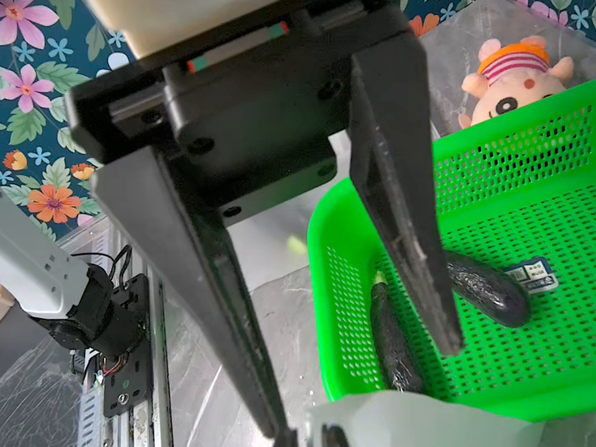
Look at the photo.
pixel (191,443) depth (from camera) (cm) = 47.7
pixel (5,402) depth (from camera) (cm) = 63.7
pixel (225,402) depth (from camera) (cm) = 48.8
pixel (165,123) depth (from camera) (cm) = 12.1
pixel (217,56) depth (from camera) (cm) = 11.8
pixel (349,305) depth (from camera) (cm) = 43.3
